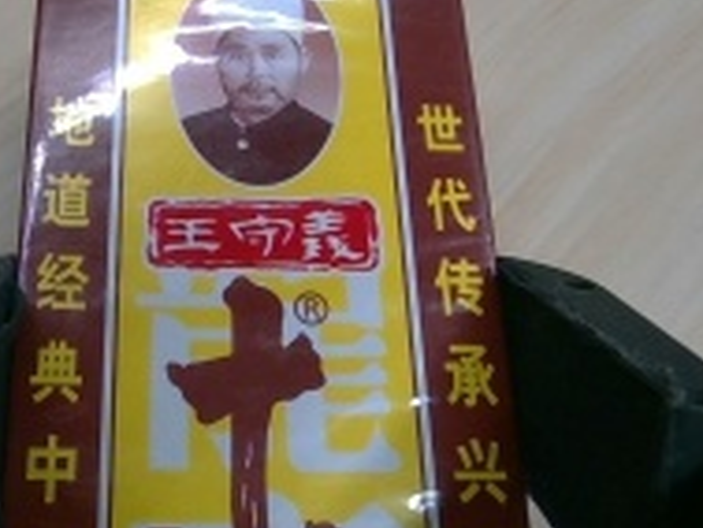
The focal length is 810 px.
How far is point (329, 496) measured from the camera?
0.080 m

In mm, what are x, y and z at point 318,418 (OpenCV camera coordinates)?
(-4, 15, 82)

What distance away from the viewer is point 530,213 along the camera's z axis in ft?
0.537

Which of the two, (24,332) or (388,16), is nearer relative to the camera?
(24,332)

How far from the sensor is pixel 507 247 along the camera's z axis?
160mm

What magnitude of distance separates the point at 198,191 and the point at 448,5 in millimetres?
40

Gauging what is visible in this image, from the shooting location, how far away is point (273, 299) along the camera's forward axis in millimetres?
85

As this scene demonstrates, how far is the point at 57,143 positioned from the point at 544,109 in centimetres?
11.6

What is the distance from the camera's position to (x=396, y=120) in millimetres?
95

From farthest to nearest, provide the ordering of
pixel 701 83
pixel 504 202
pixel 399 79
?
pixel 701 83 > pixel 504 202 > pixel 399 79

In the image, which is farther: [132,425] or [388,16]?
[388,16]

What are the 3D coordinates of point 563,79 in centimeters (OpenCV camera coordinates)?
(4.2, -3.8, 17.9)

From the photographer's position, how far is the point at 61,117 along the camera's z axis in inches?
3.40

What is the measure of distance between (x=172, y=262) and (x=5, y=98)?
0.093m

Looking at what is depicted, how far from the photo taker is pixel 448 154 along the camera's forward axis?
9.5 centimetres

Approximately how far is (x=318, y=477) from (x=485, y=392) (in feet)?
0.064

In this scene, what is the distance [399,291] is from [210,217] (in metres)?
0.022

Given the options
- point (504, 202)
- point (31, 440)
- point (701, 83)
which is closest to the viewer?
point (31, 440)

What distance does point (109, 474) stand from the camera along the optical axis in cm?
7.5

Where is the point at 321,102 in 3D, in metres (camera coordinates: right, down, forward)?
(-0.004, -0.019, 0.094)

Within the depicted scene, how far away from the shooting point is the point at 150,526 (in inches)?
2.94

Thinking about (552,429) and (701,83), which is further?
(701,83)
